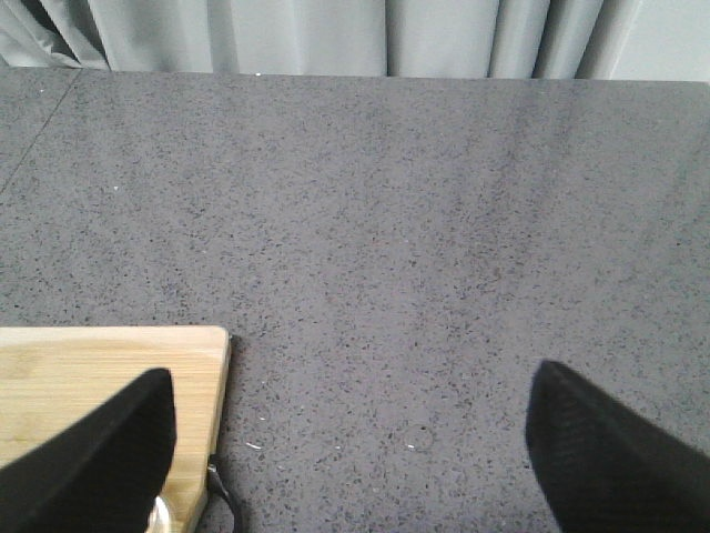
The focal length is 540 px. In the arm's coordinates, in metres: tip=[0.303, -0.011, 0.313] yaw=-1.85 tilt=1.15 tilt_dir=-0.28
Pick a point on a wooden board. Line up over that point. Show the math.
Wooden board: at (60, 372)
Where the gripper would land: below the image
Gap right in the image ~ -0.176 m
Gap up in the image ~ 0.121 m
Image right, in the arm's axes = (cos(yaw), sin(yaw)) = (cos(-1.85), sin(-1.85)) = (-0.276, -0.961)
Image up, in the arm's axes = (-sin(yaw), cos(yaw)) = (0.961, -0.276)
Move = gap right * image right + gap up * image up = -0.176 * (-0.276, -0.961) + 0.121 * (0.961, -0.276) = (0.165, 0.136) m
Target = tip + move = (0.303, -0.011) + (0.165, 0.136) = (0.468, 0.125) m
Distance to move = sqrt(0.165**2 + 0.136**2) = 0.214 m
Lined up already (within 0.02 m)? 0.214 >= 0.02, so no
